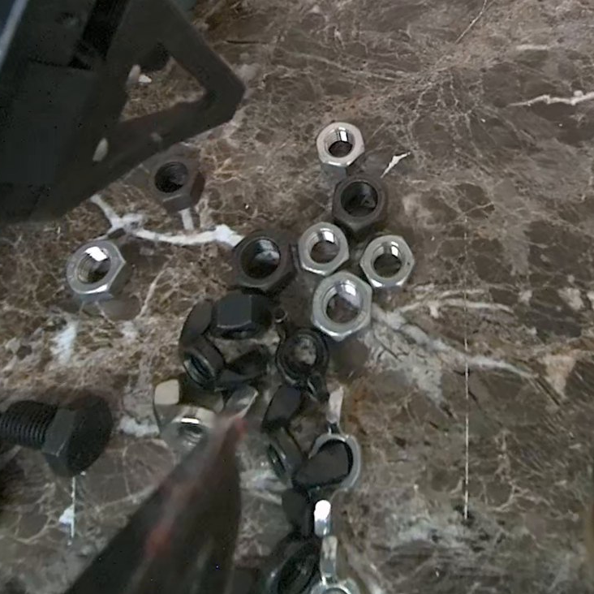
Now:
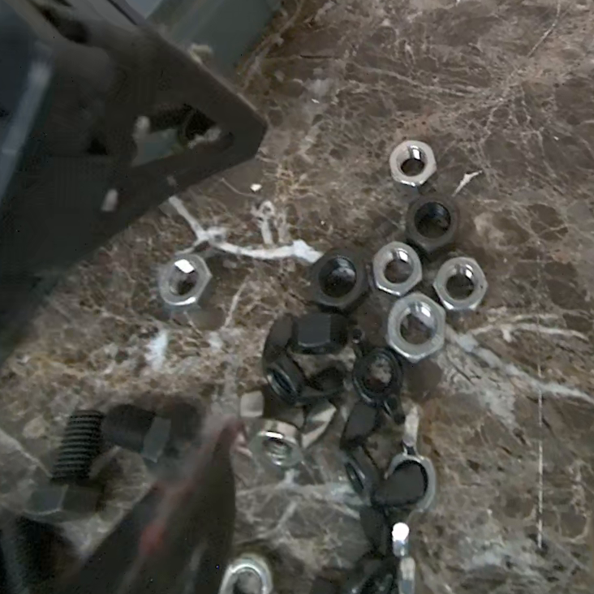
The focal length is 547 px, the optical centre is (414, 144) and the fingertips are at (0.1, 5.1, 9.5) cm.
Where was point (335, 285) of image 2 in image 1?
[259, 269]
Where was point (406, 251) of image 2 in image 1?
[332, 231]
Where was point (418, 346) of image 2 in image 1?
[344, 324]
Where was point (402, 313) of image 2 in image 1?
[328, 293]
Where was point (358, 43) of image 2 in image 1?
[286, 29]
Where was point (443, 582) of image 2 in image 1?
[368, 561]
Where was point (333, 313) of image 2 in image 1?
[255, 294]
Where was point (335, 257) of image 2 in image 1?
[258, 239]
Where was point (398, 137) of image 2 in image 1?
[326, 120]
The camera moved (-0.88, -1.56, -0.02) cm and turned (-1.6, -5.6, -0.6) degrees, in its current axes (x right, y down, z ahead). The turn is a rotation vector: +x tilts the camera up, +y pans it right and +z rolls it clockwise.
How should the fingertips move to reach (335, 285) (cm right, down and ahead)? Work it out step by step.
Same point in image 1: (259, 269)
Lens distortion: small
With the camera's turn undone = (259, 269) rotated by (1.6, 5.6, 0.6) degrees = (315, 249)
Disparity in y = 249 - 285 = -36 px
Pixels from centre = 249 - 144 = 105 px
Depth = (focal length * move down - pixels from centre * move ahead) / disparity = (547 * (-1.56) - 105 * (-0.02)) / (-36) = (-853.32 - (-2.1)) / (-36) = -851.22 / (-36) = 23.6 cm
Right of the camera: about -3.4 cm
Down from the camera: about 5.7 cm
From the fingertips = (right, down, depth) - fingertips = (-3.4, 5.7, 23.6) - (0.1, 5.1, 9.5) = (-3.5, 0.6, 14.1) cm
Is that point where the fingertips would close? no
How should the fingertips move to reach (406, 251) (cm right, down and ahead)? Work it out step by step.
Same point in image 1: (332, 231)
Lens distortion: small
With the camera's turn undone = (332, 231) rotated by (1.6, 5.6, 0.6) degrees = (385, 214)
Disparity in y = 214 - 251 = -37 px
Pixels from centre = 214 - 144 = 70 px
Depth = (focal length * move down - pixels from centre * move ahead) / disparity = (547 * (-1.56) - 70 * (-0.02)) / (-37) = (-853.32 - (-1.4)) / (-37) = -851.92 / (-37) = 23.0 cm
Right of the camera: about -0.3 cm
Down from the camera: about 4.2 cm
From the fingertips = (right, down, depth) - fingertips = (-0.3, 4.2, 23.0) - (0.1, 5.1, 9.5) = (-0.4, -0.9, 13.5) cm
Is that point where the fingertips would close? no
